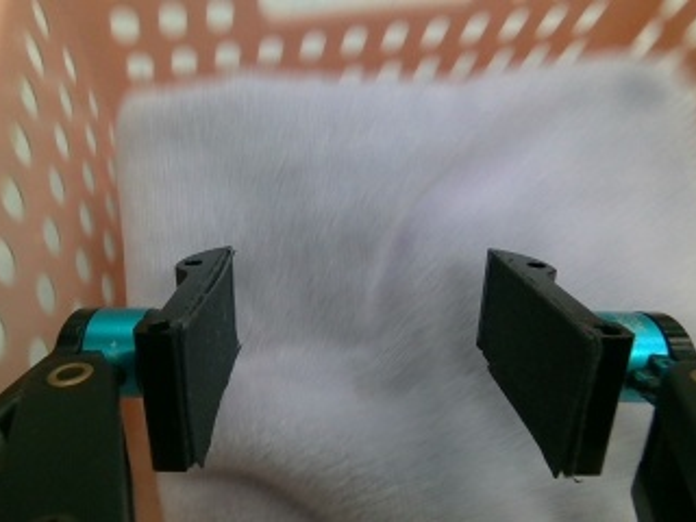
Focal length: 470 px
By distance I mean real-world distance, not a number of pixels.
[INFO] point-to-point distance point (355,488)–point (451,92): 16.5 cm
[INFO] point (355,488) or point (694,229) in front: Point (355,488)
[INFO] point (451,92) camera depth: 21.2 cm
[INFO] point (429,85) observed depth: 21.1 cm
